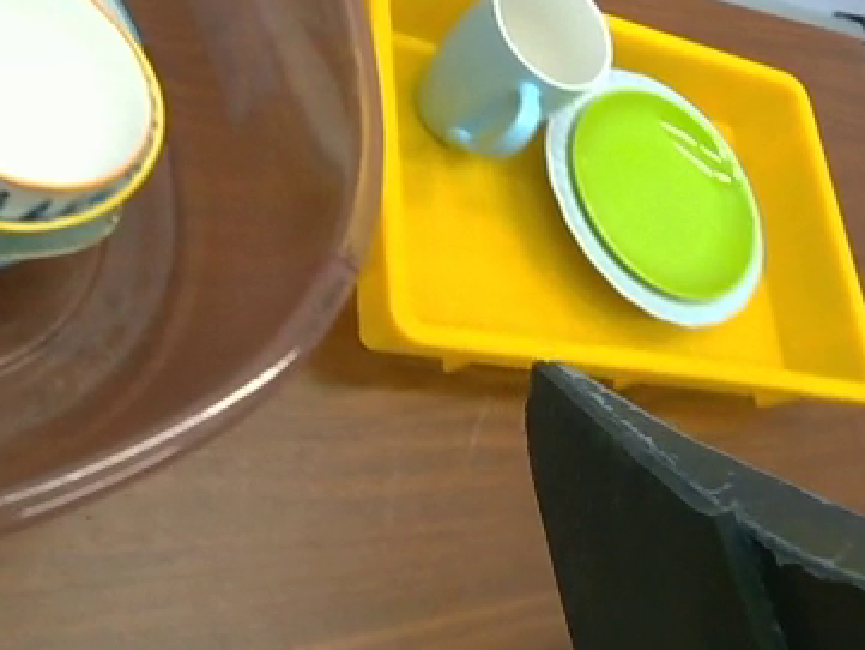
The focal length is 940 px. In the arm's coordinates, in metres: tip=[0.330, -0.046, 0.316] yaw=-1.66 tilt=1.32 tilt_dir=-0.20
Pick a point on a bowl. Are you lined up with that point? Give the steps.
Bowl: at (3, 97)
Spot straight below the gripper: (64, 515)
Offset right in the image ≈ -0.034 m
Offset up in the image ≈ 0.146 m
Image right, in the arm's axes = (cos(yaw), sin(yaw)) = (cos(-1.66), sin(-1.66)) = (-0.089, -0.996)
Image up, in the arm's axes = (-sin(yaw), cos(yaw)) = (0.996, -0.089)
Move = offset right · image right + offset up · image up = -0.034 · (-0.089, -0.996) + 0.146 · (0.996, -0.089) = (0.148, 0.021) m
New position = tip + move = (0.330, -0.046) + (0.148, 0.021) = (0.478, -0.025) m
Distance to move = √(0.148² + 0.021²) = 0.149 m
Lined up (within 0.02 m)? 0.149 ≥ 0.02, so no
